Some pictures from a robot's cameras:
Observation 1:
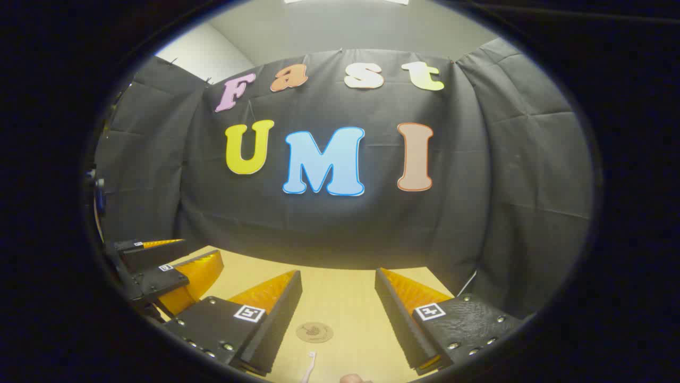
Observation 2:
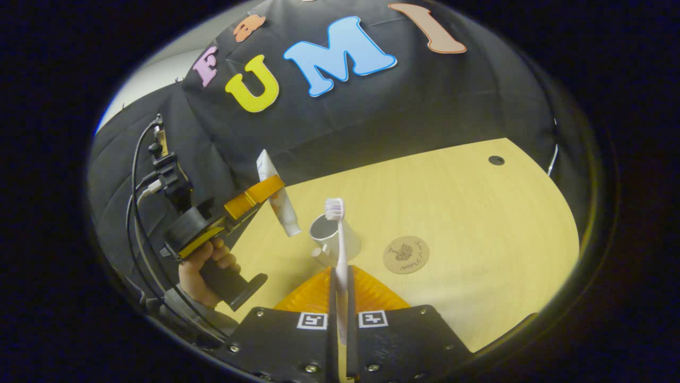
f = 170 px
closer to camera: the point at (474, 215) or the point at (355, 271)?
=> the point at (355, 271)
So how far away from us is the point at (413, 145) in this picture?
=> approx. 56.2 centimetres
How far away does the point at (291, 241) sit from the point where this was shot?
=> approx. 47.2 centimetres
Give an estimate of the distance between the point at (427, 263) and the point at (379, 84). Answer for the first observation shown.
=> approx. 100.3 centimetres
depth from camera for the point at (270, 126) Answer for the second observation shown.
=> approx. 71.0 centimetres
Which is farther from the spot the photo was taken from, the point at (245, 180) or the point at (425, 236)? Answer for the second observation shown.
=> the point at (245, 180)
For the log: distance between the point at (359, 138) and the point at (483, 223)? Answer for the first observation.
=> approx. 71.0 centimetres
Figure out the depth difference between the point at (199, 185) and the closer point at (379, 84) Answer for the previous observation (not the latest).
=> approx. 10.6 centimetres
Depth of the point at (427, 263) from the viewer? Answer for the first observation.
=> approx. 65.3 centimetres
